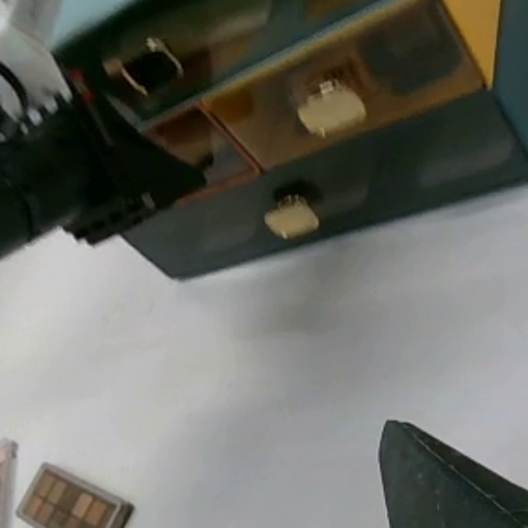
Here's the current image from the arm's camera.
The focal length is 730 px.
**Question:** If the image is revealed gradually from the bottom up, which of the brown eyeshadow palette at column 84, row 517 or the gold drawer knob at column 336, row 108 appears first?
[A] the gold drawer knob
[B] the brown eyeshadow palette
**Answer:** [B] the brown eyeshadow palette

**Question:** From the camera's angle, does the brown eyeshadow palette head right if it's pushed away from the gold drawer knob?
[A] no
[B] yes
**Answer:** [A] no

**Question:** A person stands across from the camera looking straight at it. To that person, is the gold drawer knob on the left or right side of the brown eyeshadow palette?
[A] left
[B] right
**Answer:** [A] left

